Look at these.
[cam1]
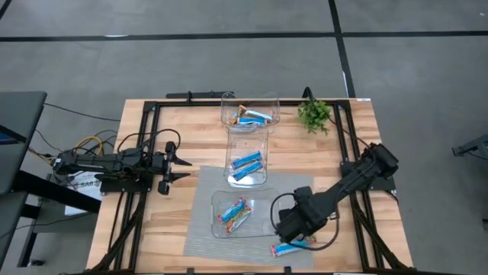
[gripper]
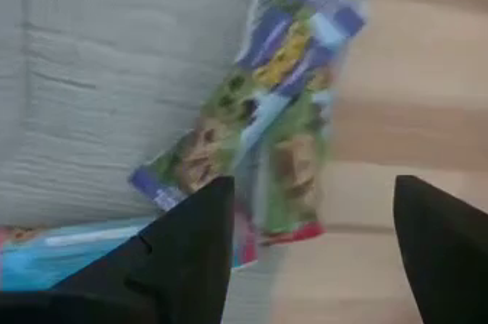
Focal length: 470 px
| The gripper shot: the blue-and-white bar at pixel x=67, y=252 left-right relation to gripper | Left |
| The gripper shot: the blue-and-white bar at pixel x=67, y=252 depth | 24.5 centimetres |
